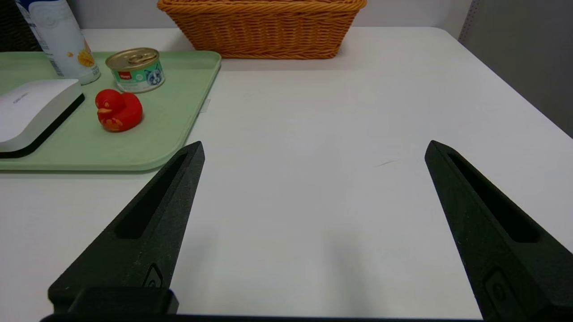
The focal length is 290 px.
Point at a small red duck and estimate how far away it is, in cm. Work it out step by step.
Location: (120, 110)
Edge pixels: (116, 91), (123, 130)
Size in the image = sqrt((123 - 116)^2 + (130 - 91)^2) = 40 px
Real size: about 4.1 cm
Distance = focal length * real size / size in the image = 290 * 4.1 / 40 = 29.7 cm
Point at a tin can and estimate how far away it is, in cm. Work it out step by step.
Location: (134, 64)
Edge pixels: (113, 76), (160, 65)
Size in the image = sqrt((160 - 113)^2 + (76 - 65)^2) = 48 px
Real size: about 5.7 cm
Distance = focal length * real size / size in the image = 290 * 5.7 / 48 = 34.4 cm
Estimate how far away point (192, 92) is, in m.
0.369
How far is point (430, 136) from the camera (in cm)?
29.9
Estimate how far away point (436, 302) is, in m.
0.177
